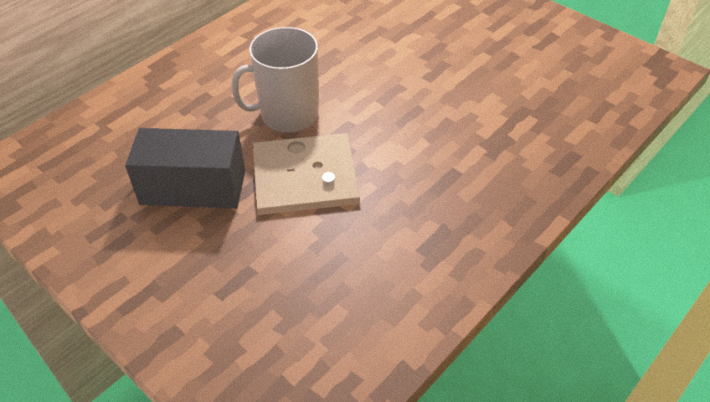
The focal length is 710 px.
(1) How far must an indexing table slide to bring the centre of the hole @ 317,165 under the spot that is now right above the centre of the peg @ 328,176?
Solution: 3.6 centimeters
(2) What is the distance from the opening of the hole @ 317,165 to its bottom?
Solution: 0.7 centimeters
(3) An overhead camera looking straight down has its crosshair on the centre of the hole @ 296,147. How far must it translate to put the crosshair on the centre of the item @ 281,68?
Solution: 9.1 centimeters
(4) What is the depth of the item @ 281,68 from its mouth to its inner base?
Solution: 12.0 centimeters
